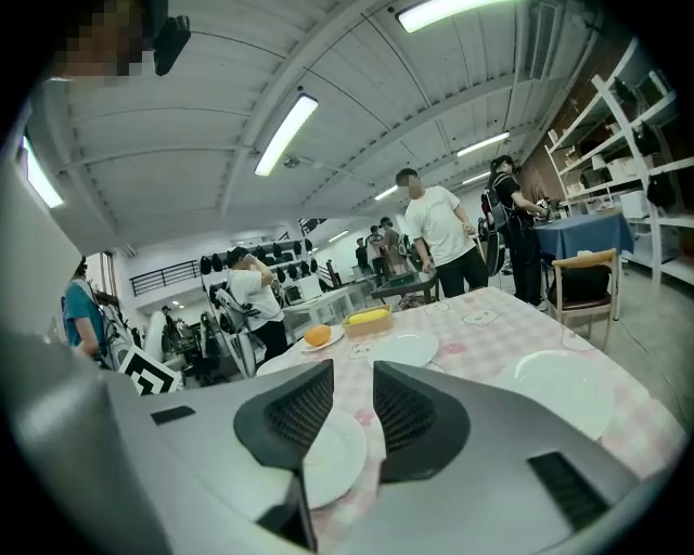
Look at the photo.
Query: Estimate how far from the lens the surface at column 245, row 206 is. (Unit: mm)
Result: 2855 mm
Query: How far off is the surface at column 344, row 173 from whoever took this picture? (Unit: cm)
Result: 293.1 cm
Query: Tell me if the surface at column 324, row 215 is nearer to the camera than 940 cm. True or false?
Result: true
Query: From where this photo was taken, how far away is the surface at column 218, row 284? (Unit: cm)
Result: 186.4 cm
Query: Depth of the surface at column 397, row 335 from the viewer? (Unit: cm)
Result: 40.0 cm
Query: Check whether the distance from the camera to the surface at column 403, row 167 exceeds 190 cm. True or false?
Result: true
